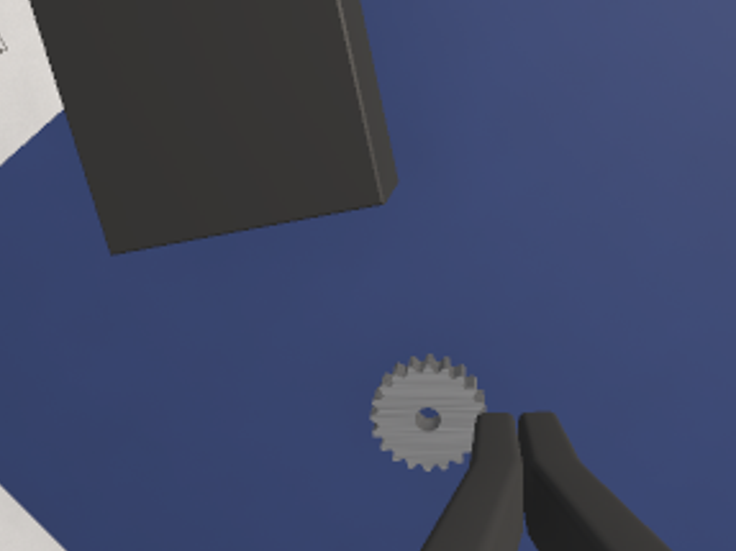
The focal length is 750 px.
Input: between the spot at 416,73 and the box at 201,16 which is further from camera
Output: spot at 416,73
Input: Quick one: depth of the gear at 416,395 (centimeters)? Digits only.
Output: 26.2
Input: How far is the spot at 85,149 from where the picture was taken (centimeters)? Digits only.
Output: 22.0
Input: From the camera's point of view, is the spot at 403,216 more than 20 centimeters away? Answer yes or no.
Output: Yes.
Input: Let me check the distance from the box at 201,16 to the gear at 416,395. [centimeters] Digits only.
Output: 13.9
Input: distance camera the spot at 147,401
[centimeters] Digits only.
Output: 28.9
